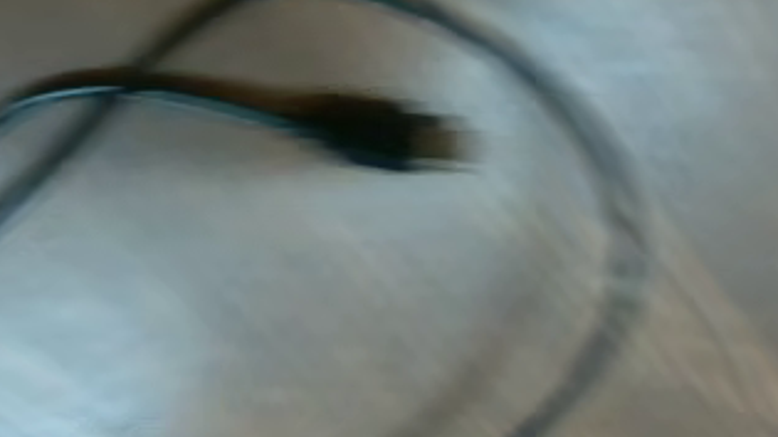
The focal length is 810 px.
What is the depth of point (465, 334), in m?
0.242
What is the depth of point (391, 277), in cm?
23.2
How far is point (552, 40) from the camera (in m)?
0.212
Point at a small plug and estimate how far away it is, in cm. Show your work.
Pixel: (386, 137)
Edge pixels: (294, 121), (465, 145)
Size in the image = sqrt((465 - 294)**2 + (145 - 121)**2) = 173 px
Physical size ~ 4.7 cm
Depth = focal length * physical size / size in the image = 810 * 4.7 / 173 = 22.0 cm
